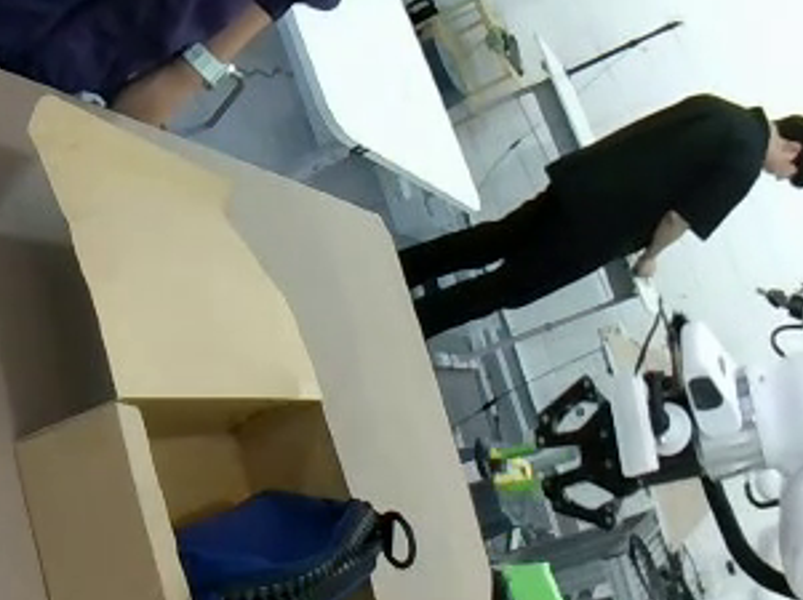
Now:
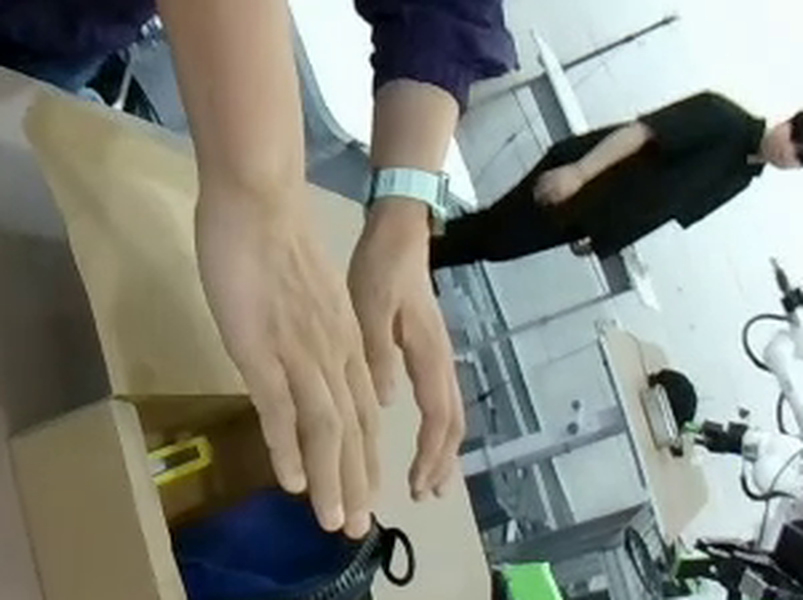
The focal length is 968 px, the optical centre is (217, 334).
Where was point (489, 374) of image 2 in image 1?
[493, 382]
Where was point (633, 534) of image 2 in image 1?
[637, 542]
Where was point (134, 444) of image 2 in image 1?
[139, 446]
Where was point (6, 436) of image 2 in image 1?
[12, 439]
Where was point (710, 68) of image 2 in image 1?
[714, 73]
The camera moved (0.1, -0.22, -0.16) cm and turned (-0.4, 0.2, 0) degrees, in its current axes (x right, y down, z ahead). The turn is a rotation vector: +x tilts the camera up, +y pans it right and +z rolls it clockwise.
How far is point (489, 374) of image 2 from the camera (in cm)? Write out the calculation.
Match in image 1: (493, 382)
Lens distortion: too large to triangulate
Depth: about 393.2 cm
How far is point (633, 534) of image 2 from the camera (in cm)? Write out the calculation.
Match in image 1: (637, 542)
Lens distortion: too large to triangulate
Depth: about 260.9 cm
